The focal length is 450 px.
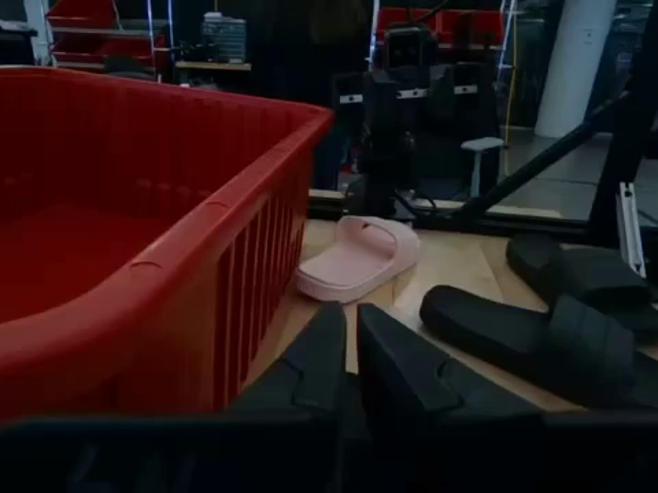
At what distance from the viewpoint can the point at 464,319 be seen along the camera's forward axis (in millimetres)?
444

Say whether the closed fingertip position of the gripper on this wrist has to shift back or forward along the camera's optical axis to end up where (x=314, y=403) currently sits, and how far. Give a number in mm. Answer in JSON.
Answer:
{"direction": "back", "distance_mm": 49}

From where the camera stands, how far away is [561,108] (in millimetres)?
4362

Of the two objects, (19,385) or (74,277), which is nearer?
(19,385)

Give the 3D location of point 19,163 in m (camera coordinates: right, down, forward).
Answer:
(-0.377, -0.101, 0.522)

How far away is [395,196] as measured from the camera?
73.4 centimetres

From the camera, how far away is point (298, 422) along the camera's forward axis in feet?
0.114

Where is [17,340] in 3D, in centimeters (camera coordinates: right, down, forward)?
(-7.3, 2.2, 10.0)

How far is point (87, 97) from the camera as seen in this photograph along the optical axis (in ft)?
1.900

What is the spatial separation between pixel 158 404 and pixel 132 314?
0.068 m

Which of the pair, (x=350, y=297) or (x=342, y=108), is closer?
(x=350, y=297)

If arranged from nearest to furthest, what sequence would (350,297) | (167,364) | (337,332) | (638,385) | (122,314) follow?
(337,332) → (122,314) → (167,364) → (638,385) → (350,297)

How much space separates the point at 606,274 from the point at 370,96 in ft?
1.155

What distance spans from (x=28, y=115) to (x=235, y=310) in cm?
45.7

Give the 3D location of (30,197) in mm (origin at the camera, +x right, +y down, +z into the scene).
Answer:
(-380, -62, 546)

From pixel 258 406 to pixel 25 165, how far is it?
611 mm

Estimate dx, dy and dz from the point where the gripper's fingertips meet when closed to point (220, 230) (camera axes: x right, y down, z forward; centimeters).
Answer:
(-5.0, -2.7, 7.0)

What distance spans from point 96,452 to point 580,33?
199.27 inches

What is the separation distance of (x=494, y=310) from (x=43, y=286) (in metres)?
0.453

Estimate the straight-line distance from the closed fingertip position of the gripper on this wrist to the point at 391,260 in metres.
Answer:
0.453

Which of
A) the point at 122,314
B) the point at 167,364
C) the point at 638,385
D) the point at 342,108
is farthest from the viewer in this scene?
the point at 342,108

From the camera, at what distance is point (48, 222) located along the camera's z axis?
1.830 feet

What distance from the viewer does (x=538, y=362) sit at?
1.296 ft

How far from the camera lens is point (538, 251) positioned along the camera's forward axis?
0.620 meters

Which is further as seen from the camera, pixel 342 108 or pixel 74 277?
pixel 342 108

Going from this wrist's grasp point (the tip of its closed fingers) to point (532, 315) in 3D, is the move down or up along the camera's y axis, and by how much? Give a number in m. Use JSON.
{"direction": "down", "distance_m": 0.050}

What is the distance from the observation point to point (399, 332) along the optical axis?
0.089 metres
